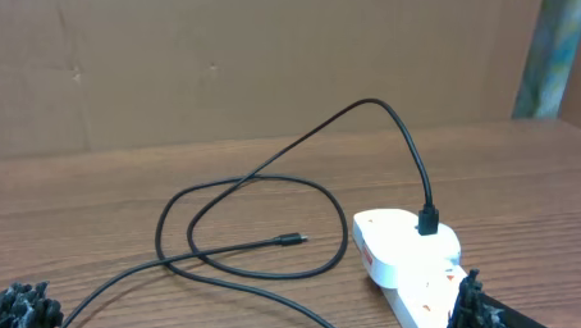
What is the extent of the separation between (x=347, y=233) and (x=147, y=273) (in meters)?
0.192

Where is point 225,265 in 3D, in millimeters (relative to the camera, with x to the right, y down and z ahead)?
(-59, 92, 376)

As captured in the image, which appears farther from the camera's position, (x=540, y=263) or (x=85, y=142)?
(x=85, y=142)

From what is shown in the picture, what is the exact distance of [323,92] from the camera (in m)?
0.621

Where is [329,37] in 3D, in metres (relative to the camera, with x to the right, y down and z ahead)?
(0.053, -0.177, 0.588)

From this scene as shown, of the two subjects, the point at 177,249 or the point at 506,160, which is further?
the point at 506,160

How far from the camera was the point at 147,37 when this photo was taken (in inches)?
21.42

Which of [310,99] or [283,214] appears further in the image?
[310,99]

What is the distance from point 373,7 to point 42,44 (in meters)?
0.452

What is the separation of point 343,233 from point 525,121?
0.436 meters

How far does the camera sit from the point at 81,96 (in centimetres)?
56.1

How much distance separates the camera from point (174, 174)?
527 mm

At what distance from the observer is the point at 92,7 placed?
516 millimetres

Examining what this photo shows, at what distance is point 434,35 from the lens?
61.3 centimetres

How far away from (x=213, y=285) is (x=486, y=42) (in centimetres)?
53.1

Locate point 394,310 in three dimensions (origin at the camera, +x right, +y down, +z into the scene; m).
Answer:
(0.078, 0.111, 0.325)

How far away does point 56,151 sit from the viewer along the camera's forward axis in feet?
1.929

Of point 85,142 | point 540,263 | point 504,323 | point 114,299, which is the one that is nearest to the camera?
point 504,323

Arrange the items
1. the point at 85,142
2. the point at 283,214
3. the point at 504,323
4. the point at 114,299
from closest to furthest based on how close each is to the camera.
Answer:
the point at 504,323
the point at 114,299
the point at 283,214
the point at 85,142

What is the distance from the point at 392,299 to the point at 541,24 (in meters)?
0.522

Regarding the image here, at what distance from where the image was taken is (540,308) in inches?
13.24

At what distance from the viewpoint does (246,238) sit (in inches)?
16.17

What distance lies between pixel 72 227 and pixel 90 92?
0.733 feet
